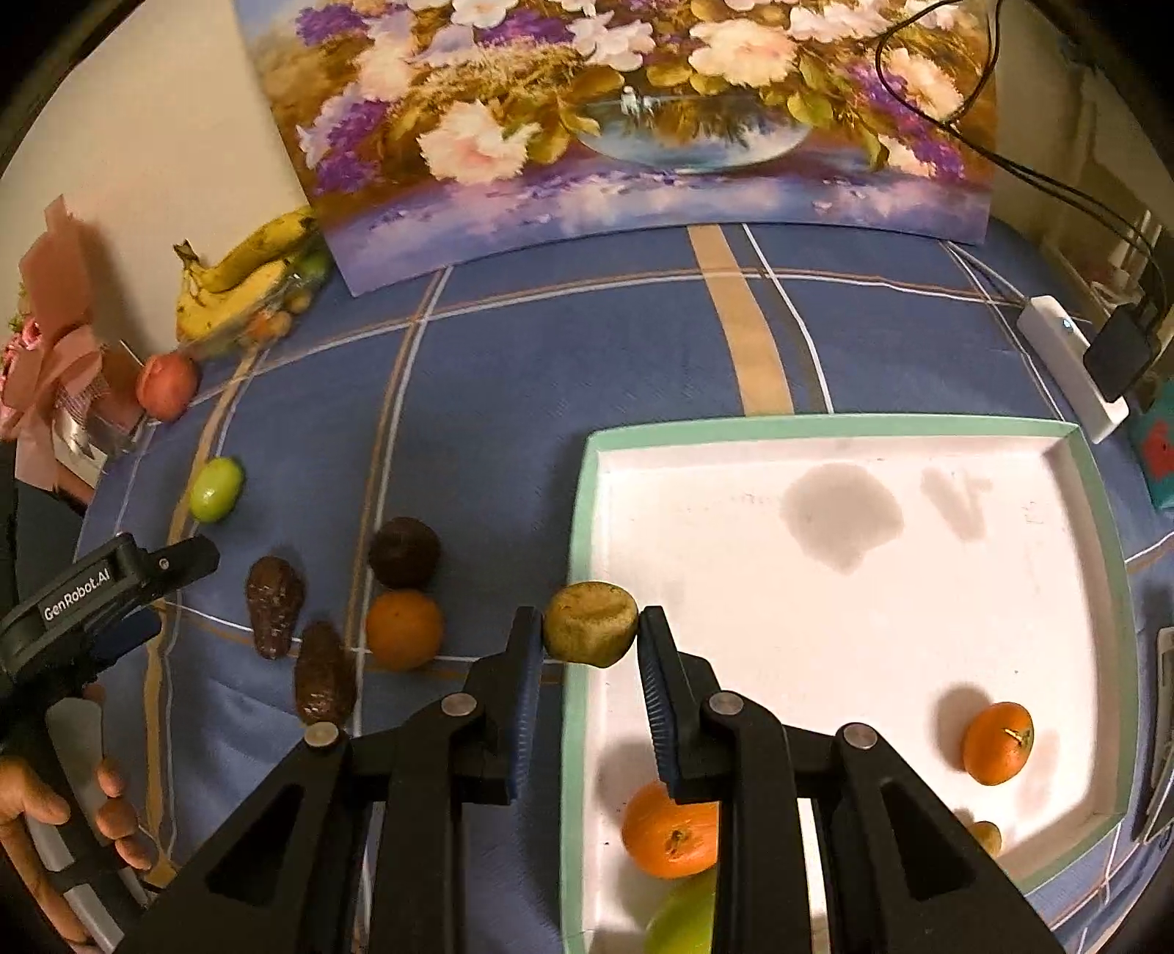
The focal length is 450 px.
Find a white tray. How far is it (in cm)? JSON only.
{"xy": [581, 515], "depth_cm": 17.2}
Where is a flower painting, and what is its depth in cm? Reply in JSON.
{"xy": [632, 119], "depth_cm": 22.3}
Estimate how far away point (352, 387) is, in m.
0.273
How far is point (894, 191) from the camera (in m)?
0.228
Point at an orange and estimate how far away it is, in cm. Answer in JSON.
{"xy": [405, 629], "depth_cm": 16.9}
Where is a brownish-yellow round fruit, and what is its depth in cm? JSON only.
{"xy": [588, 625], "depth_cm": 10.8}
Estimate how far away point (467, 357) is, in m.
0.259
